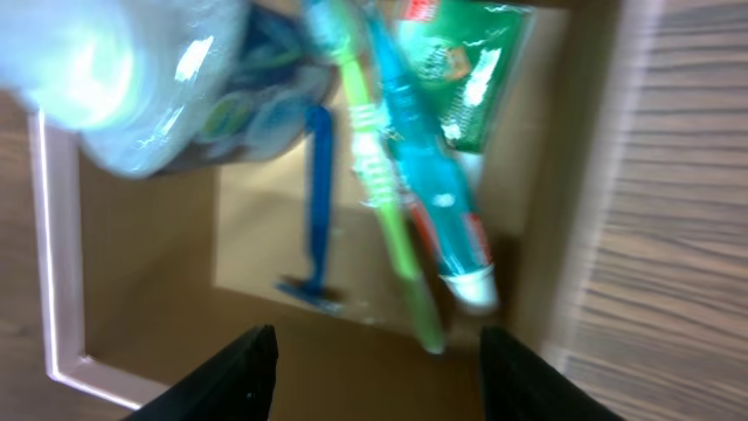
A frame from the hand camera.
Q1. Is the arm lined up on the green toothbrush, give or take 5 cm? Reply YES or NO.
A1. NO.

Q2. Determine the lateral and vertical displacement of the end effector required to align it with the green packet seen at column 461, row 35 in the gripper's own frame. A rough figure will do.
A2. 4 cm right / 7 cm up.

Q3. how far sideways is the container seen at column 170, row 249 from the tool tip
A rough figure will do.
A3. 11 cm left.

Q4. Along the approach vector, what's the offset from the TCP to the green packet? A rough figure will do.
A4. 10 cm.

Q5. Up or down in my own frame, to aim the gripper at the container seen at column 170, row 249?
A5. Down.

